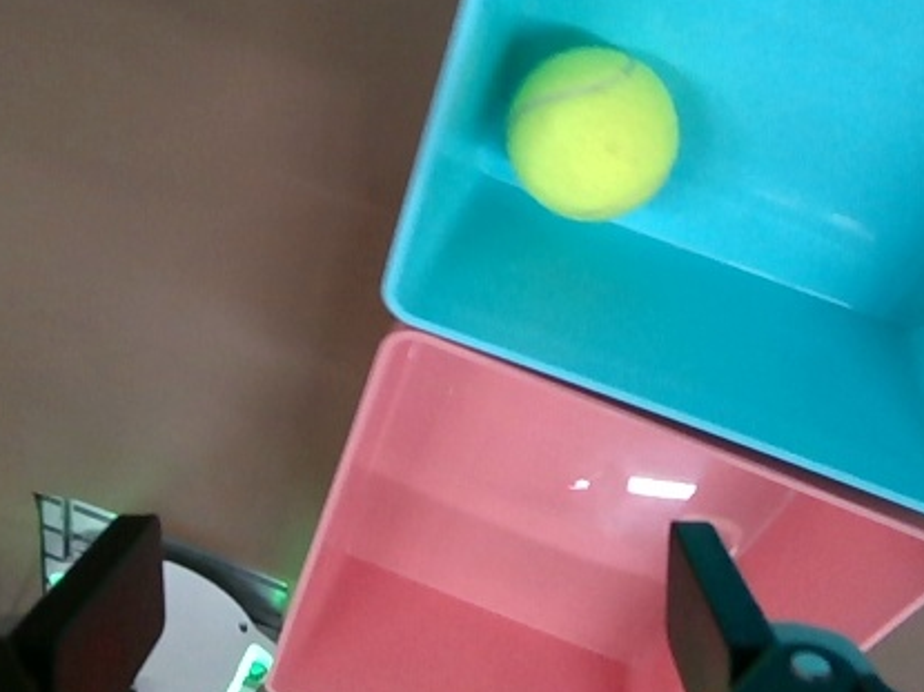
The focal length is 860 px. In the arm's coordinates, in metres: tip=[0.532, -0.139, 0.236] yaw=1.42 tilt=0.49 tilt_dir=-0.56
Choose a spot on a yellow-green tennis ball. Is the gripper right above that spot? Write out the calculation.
Yellow-green tennis ball: at (591, 116)
Spot straight below the gripper: (548, 129)
Gap right in the picture ~ 0.015 m
Gap up in the picture ~ 0.007 m
Picture right, in the arm's axes = (cos(yaw), sin(yaw)) = (cos(1.42), sin(1.42)) = (0.150, 0.989)
Picture up, in the arm's axes = (-sin(yaw), cos(yaw)) = (-0.989, 0.150)
Move = gap right * picture right + gap up * picture up = 0.015 * (0.150, 0.989) + 0.007 * (-0.989, 0.150) = (-0.005, 0.016) m
Target = tip + move = (0.532, -0.139) + (-0.005, 0.016) = (0.527, -0.123) m
Distance to move = sqrt((-0.005)**2 + 0.016**2) = 0.017 m
Lined up (within 0.02 m)? 0.017 < 0.02, so yes
